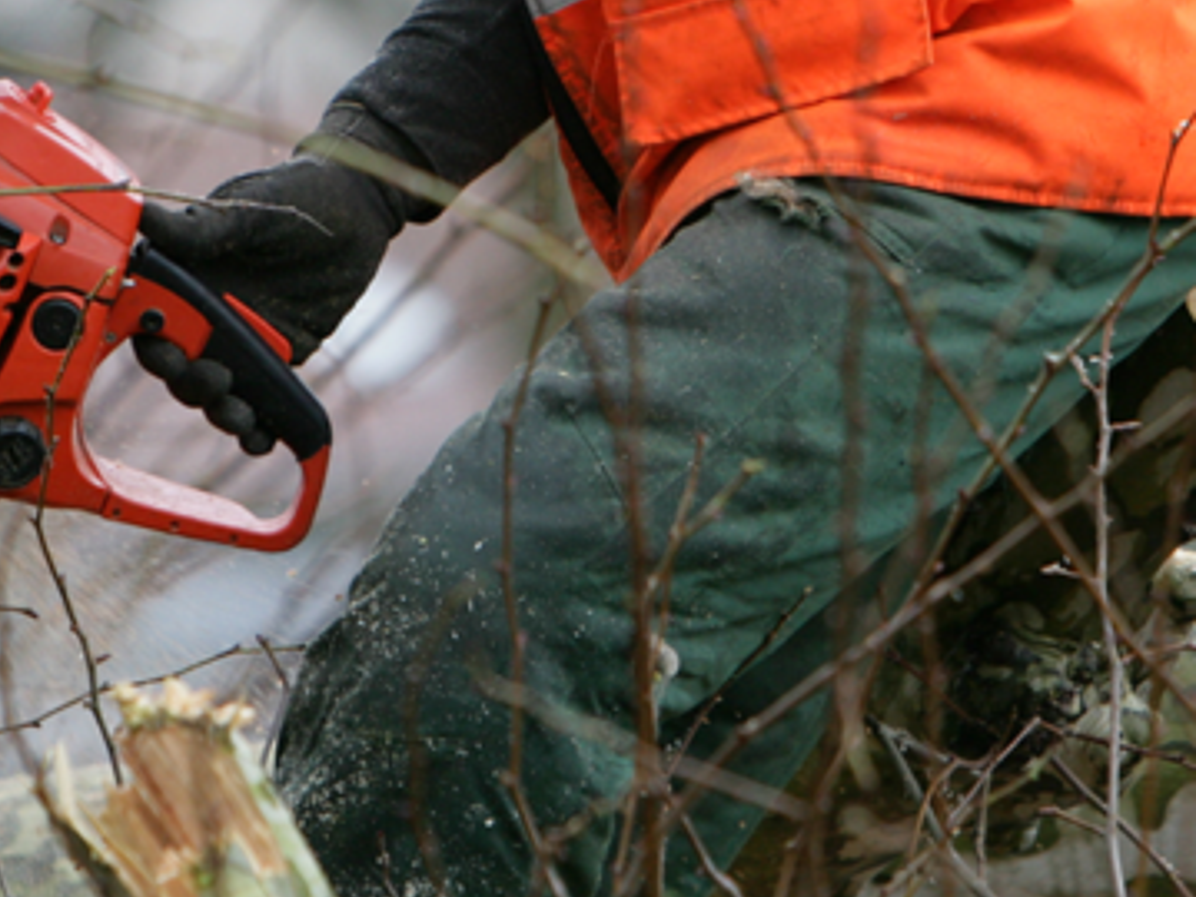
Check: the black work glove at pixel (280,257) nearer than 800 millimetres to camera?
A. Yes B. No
B
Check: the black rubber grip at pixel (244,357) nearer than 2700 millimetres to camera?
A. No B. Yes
B
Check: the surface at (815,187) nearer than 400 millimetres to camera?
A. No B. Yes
A
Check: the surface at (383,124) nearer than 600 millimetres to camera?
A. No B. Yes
A
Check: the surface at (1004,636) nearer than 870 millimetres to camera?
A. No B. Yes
A
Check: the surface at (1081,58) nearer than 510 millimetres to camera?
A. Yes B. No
B
